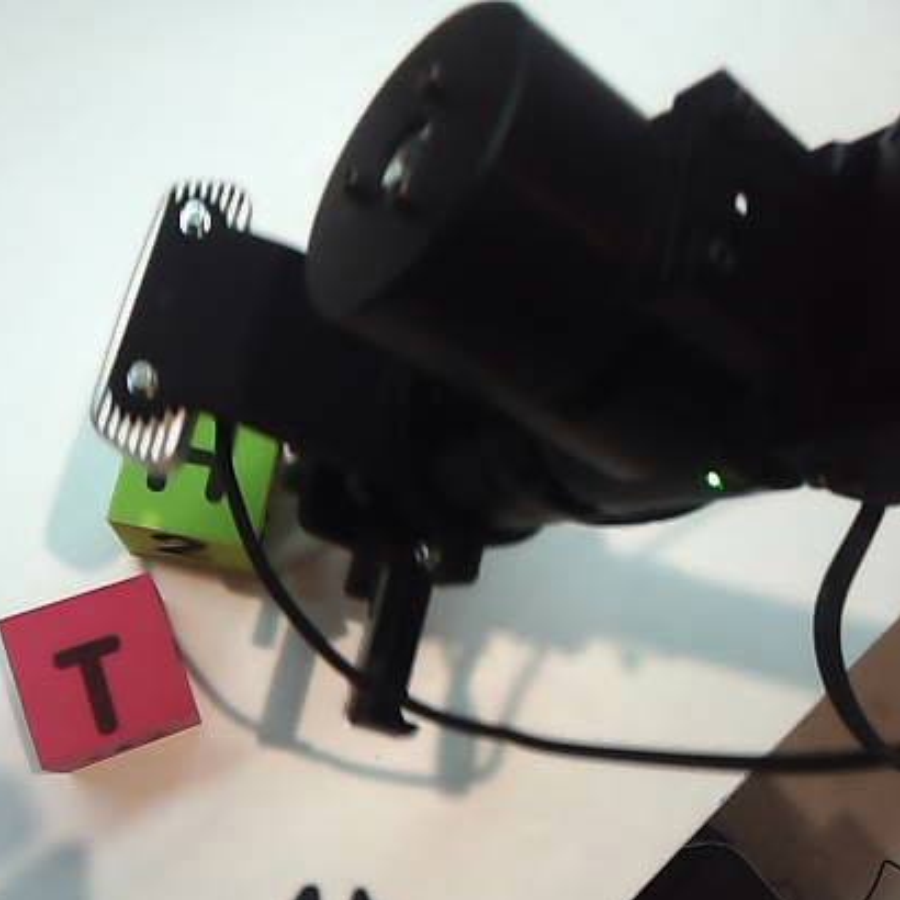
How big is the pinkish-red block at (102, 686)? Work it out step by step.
True span ≈ 5.2 cm
Endpoints: (74, 598), (122, 749)
Apparent span = √((122 - 74)² + (749 - 598)²) = 158 px
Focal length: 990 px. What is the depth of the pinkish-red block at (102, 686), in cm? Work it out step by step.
Distance = focal length × true span / apparent span = 990 × 5.2 / 158 = 32.6 cm
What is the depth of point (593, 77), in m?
0.159
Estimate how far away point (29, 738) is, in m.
0.365
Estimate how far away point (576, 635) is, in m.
0.409
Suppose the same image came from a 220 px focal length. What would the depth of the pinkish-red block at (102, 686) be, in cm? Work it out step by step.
Distance = focal length × true span / apparent span = 220 × 5.2 / 158 = 7.2 cm
